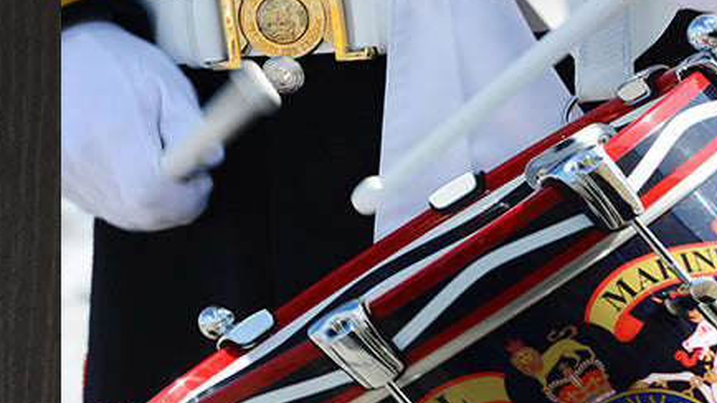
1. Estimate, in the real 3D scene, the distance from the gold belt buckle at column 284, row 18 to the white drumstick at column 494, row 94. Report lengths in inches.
4.6 in.
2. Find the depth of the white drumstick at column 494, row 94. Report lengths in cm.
113.7 cm.
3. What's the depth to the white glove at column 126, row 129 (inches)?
45.9 in.
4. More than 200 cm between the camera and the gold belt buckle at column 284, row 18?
No.
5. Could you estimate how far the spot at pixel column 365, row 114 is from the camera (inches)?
45.9 in.
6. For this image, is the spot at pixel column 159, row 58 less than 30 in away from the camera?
No.
